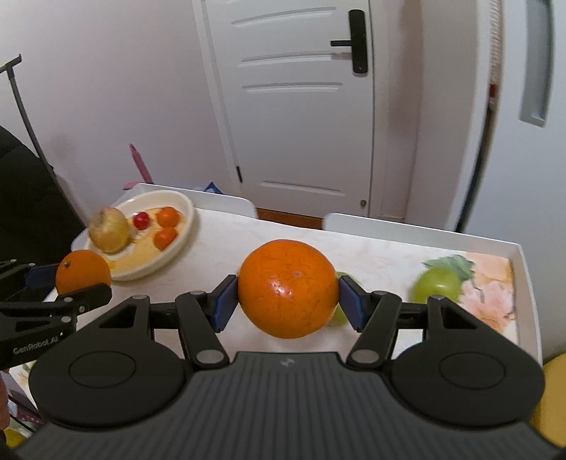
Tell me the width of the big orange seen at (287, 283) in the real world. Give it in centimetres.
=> Measured across, the big orange seen at (287, 283) comes to 5.0 centimetres.
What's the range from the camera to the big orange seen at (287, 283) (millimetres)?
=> Looking through the camera, the big orange seen at (287, 283) is about 118 millimetres away.
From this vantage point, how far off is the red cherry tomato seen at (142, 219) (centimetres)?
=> From where the picture was taken, the red cherry tomato seen at (142, 219) is about 39.2 centimetres away.
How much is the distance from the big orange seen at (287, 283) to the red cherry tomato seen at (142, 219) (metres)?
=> A straight line from the big orange seen at (287, 283) to the red cherry tomato seen at (142, 219) would be 0.366 metres long.
